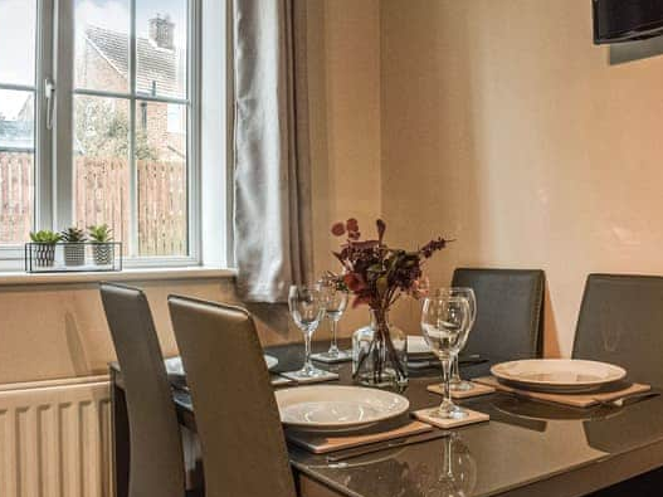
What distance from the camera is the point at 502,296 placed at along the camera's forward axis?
2.13 meters

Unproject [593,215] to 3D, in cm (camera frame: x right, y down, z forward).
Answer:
(72, -9, 195)

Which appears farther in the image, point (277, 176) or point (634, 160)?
point (277, 176)

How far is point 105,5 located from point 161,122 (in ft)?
1.46

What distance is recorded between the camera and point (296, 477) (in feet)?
3.57

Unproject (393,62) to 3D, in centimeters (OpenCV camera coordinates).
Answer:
(24, -72, 269)

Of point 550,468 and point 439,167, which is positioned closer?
point 550,468

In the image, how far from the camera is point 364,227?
2.72 metres

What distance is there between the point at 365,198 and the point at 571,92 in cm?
95

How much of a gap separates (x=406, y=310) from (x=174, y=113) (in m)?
1.16

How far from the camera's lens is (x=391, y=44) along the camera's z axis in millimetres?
2697

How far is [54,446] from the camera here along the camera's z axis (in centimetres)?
197

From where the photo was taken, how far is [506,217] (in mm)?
2214

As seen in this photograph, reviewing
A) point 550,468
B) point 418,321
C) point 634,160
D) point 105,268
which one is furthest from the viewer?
point 418,321

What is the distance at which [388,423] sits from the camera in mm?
1239

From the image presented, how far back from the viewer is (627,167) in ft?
6.10

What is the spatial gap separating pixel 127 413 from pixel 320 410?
0.84 metres

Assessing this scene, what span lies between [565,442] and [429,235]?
139 cm

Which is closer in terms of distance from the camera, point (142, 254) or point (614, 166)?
point (614, 166)

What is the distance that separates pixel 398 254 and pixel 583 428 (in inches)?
20.8

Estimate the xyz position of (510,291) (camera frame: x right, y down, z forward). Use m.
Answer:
(0.54, 0.13, 2.11)

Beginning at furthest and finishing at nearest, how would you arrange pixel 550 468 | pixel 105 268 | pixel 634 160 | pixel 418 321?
pixel 418 321 → pixel 105 268 → pixel 634 160 → pixel 550 468

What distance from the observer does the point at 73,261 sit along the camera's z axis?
2.19 metres
